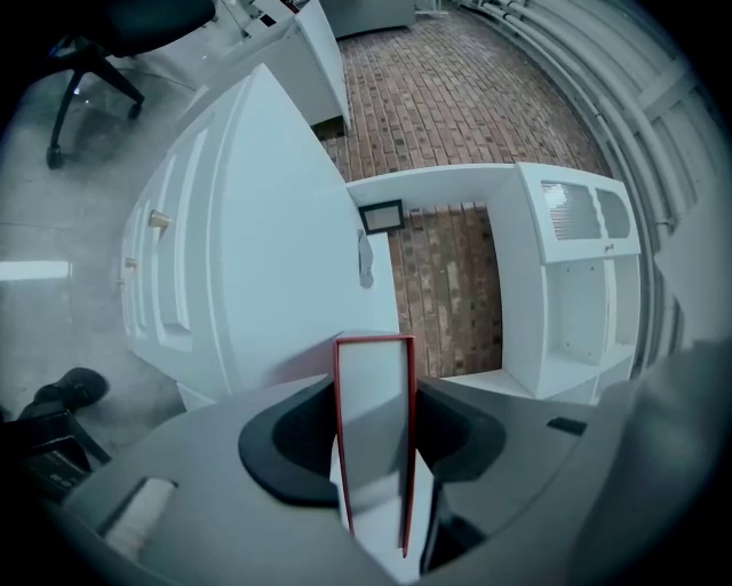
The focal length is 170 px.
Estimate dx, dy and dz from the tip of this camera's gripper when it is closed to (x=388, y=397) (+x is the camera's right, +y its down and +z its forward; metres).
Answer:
(0.001, -0.004, -0.038)

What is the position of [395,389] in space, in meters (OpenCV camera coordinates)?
(0.012, 0.046, 0.074)

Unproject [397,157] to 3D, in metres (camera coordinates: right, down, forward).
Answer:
(0.135, -0.635, 0.702)

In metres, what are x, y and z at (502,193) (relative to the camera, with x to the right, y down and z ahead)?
(0.448, -0.324, 0.452)

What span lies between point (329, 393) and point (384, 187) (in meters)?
0.532

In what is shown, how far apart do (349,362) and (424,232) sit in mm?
728

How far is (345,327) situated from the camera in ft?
1.087

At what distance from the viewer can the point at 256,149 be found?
12.9cm

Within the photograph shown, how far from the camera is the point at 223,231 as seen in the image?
0.102 metres

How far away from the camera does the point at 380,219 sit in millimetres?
605

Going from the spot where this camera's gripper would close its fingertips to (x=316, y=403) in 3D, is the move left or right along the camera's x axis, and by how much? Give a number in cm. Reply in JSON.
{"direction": "left", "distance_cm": 3.2}

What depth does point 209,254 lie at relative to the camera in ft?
0.324

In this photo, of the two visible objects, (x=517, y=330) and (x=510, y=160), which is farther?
(x=510, y=160)

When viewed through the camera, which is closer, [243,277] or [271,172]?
[243,277]

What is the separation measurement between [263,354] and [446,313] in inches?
27.70

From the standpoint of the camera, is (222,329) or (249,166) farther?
(249,166)

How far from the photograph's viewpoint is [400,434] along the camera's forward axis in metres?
0.069

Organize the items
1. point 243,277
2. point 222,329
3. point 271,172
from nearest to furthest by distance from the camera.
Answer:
1. point 222,329
2. point 243,277
3. point 271,172

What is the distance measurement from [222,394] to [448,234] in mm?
801

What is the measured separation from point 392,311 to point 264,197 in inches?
22.51

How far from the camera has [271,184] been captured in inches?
6.12

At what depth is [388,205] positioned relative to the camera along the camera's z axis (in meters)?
0.562

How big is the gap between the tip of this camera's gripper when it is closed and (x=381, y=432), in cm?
4.4

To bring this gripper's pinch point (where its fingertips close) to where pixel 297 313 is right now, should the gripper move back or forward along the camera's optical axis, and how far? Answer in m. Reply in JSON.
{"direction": "forward", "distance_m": 0.078}

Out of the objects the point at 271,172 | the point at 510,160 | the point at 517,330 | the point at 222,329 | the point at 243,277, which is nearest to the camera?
the point at 222,329

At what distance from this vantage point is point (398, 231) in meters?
0.721

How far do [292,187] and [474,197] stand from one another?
642 millimetres
